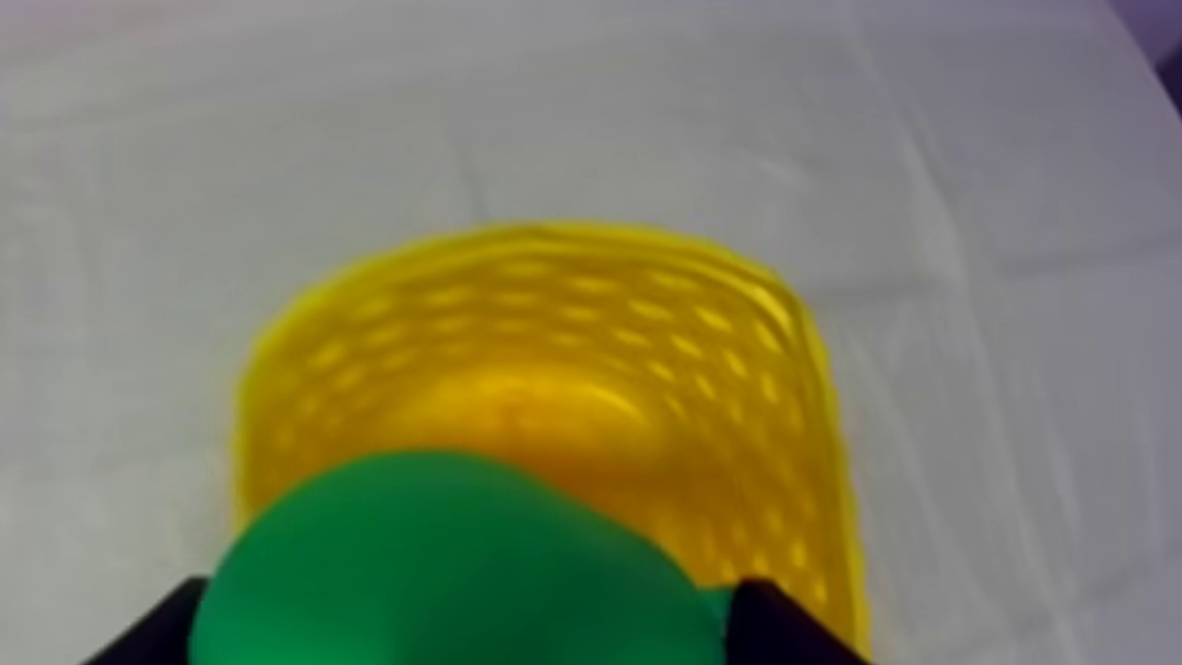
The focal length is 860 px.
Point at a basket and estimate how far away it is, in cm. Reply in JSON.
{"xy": [761, 423], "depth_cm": 29.3}
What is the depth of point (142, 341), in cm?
34.2
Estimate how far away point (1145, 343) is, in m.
0.384
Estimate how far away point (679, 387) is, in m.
0.333
